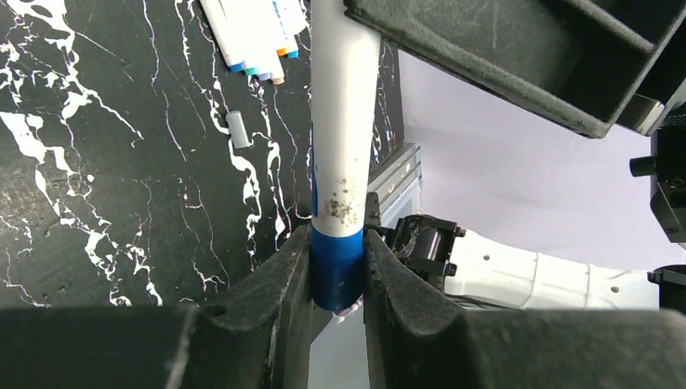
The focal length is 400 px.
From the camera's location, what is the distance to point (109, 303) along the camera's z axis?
0.263 meters

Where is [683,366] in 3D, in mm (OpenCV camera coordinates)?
(26, 13, 31)

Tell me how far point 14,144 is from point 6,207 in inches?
1.30

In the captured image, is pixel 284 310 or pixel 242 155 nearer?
pixel 284 310

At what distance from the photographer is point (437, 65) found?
8.6 centimetres

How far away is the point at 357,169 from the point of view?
99 mm

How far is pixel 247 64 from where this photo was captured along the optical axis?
339 mm

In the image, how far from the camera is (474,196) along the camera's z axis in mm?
729

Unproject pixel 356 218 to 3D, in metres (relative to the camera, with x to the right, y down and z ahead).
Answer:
(0.004, 0.006, 0.111)

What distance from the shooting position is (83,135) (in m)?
0.238

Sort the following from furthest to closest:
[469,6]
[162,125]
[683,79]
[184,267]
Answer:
[184,267] > [162,125] > [683,79] > [469,6]

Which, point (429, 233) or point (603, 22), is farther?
point (429, 233)

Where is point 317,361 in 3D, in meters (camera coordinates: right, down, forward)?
(-0.032, 0.211, 0.511)

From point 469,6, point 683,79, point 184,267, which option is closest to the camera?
point 469,6

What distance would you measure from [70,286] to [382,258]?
221 millimetres

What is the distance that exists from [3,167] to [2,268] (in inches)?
2.11

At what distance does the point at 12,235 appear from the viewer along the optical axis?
212mm

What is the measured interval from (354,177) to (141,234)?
0.759ft

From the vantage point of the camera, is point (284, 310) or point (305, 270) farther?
point (305, 270)

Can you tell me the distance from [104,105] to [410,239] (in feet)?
1.051

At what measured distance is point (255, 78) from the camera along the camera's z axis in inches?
14.20

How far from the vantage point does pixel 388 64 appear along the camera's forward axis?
23.69 inches

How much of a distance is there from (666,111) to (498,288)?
1.093ft
